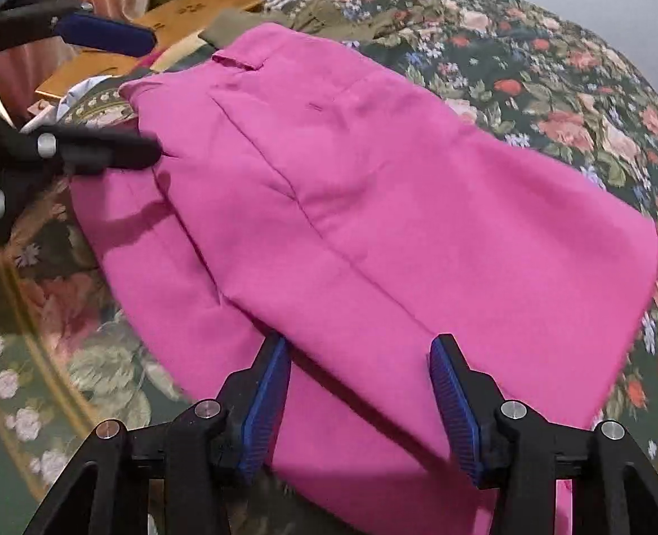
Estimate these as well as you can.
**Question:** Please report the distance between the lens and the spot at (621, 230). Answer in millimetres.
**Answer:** 157 mm.

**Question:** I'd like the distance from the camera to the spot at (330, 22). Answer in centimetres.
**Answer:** 45.9 cm.

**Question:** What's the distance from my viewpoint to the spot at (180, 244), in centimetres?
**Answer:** 12.9 cm.

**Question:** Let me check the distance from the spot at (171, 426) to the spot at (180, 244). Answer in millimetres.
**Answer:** 77 mm.

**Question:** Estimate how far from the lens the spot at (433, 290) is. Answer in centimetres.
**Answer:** 14.6 cm.

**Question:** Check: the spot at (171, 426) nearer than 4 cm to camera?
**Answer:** Nope.

